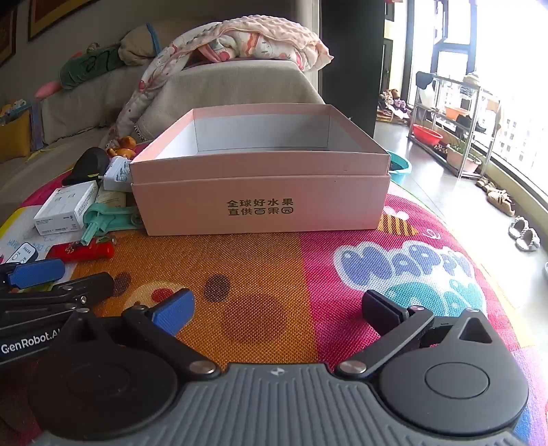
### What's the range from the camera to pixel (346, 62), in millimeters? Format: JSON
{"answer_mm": 778}

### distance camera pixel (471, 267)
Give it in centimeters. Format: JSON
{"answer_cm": 18.8}

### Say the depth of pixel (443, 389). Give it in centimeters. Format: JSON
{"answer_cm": 3.9}

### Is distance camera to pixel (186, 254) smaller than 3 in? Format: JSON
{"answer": false}

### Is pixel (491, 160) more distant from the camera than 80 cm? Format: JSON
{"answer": true}

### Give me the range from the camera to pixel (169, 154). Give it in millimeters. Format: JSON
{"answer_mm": 241}

